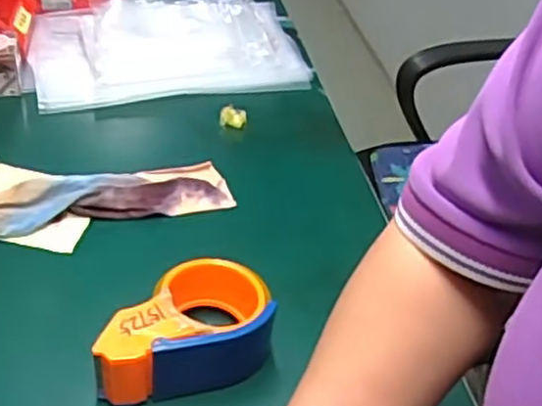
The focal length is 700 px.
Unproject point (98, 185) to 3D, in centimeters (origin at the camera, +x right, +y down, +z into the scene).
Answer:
(-16.8, -1.7, 67.1)

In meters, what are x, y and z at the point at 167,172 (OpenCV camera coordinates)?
(-0.107, -0.031, 0.714)

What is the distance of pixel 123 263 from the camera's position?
0.639 m

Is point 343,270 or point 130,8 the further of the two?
point 130,8

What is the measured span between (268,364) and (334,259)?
17.3 cm

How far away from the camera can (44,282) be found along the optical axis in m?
0.613

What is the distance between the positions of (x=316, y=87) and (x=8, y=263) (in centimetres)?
44.6

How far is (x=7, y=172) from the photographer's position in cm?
70.2

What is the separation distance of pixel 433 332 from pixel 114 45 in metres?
0.616

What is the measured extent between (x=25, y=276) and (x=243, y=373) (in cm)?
22.4

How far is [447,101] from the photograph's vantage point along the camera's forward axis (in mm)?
1261

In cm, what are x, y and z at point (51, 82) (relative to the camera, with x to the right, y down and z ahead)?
(-25.9, -14.1, 81.6)

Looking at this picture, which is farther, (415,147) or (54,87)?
(415,147)

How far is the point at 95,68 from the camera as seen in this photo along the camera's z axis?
0.828 meters

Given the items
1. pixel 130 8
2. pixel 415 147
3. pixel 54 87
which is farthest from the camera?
pixel 415 147

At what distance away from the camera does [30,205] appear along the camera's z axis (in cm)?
64.6

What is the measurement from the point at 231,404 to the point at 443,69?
0.858m

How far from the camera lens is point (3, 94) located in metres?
0.821

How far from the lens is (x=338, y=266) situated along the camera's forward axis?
68.8 cm

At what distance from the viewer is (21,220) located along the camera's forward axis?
2.094 feet

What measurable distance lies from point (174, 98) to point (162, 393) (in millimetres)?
410

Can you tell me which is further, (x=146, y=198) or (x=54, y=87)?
(x=54, y=87)

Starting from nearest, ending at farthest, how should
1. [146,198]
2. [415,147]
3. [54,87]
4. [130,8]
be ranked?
1. [146,198]
2. [54,87]
3. [130,8]
4. [415,147]
